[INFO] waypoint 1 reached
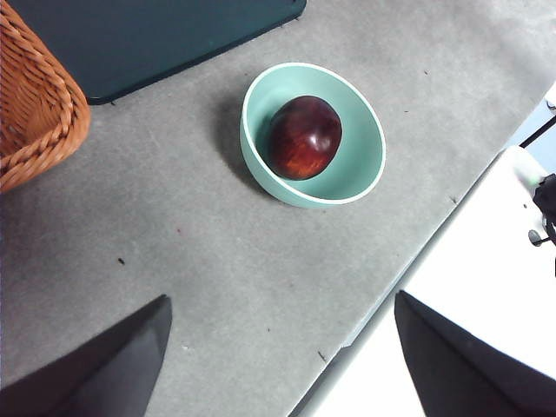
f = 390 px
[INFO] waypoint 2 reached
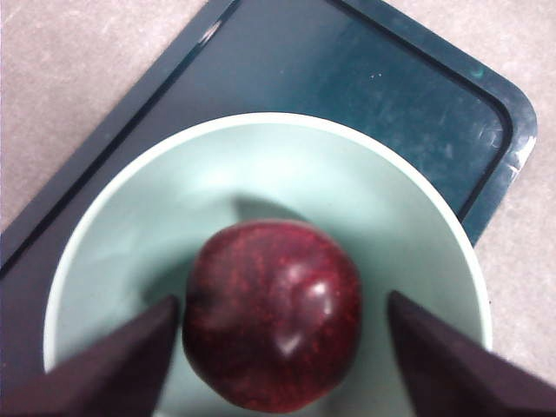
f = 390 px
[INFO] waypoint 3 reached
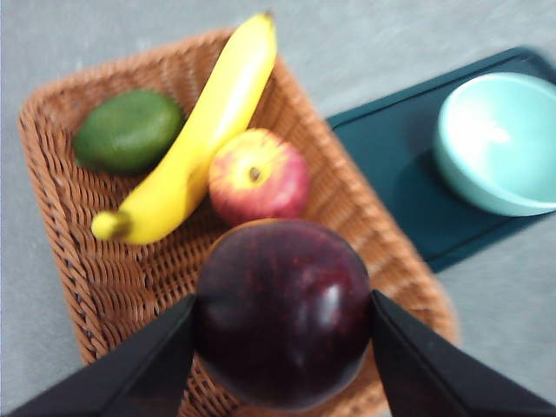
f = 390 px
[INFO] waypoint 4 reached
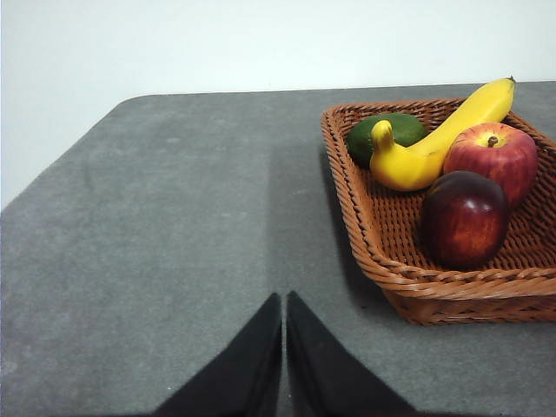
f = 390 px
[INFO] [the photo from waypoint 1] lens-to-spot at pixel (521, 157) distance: 47.5 centimetres.
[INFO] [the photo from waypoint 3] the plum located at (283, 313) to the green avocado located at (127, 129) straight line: 23.1 centimetres.
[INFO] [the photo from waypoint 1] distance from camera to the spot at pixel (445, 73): 47.9 centimetres.
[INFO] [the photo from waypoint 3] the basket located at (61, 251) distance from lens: 24.1 centimetres.
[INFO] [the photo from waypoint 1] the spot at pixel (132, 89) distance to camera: 30.8 centimetres.
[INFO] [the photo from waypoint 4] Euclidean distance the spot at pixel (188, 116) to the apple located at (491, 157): 45.1 centimetres.
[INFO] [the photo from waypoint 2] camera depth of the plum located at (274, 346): 10.3 centimetres.
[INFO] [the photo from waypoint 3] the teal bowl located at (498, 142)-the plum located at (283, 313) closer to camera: The plum.
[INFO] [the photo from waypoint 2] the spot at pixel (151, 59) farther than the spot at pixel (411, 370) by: 8.6 centimetres.
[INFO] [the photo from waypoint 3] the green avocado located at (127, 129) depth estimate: 28.4 centimetres.
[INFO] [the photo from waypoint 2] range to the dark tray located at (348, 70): 18.9 centimetres.
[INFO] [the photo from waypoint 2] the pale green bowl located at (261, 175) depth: 15.0 centimetres.
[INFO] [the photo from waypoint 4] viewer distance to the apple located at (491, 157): 30.5 centimetres.
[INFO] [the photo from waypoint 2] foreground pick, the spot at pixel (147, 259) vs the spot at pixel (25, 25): The spot at pixel (147, 259).
